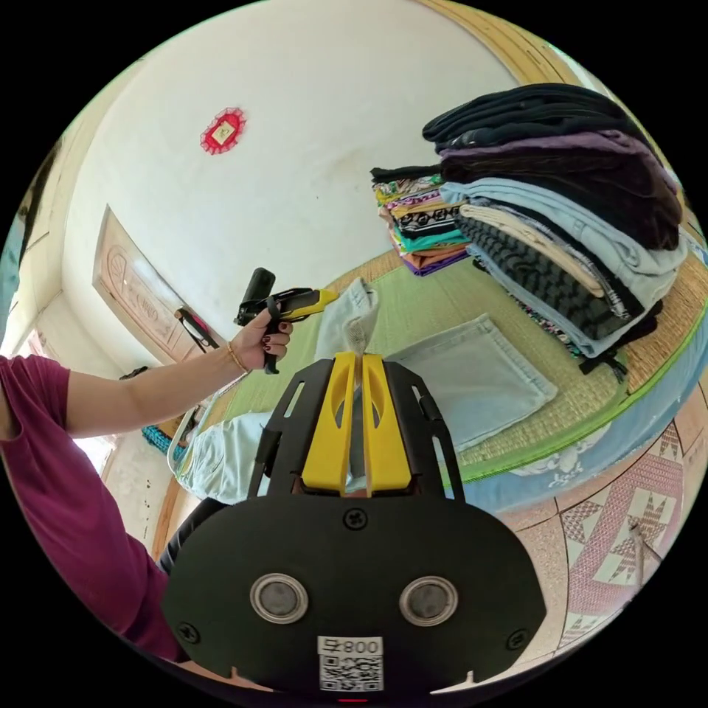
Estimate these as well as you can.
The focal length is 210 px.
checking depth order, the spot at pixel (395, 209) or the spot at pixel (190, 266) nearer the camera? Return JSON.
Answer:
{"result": "spot at pixel (395, 209)"}
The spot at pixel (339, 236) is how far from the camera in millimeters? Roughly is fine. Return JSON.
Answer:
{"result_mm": 943}
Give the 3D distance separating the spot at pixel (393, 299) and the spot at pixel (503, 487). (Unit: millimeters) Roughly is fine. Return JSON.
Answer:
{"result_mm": 561}
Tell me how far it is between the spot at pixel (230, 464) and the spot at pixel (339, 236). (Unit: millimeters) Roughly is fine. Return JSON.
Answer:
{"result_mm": 1069}
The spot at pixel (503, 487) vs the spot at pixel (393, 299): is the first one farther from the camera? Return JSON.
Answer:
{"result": false}
